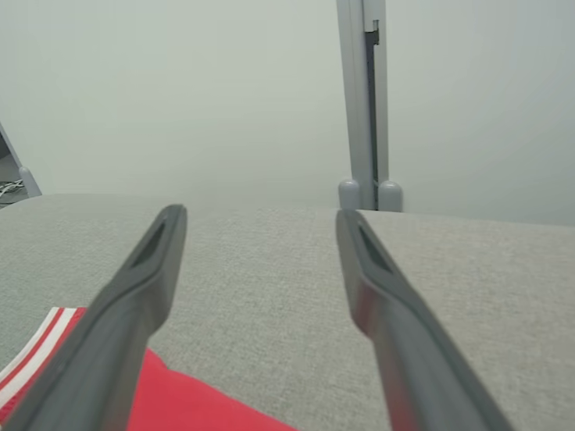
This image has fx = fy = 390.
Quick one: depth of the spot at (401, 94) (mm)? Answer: 579 millimetres
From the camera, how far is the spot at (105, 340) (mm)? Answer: 66 millimetres
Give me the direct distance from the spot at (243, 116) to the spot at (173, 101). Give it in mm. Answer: 157 millimetres
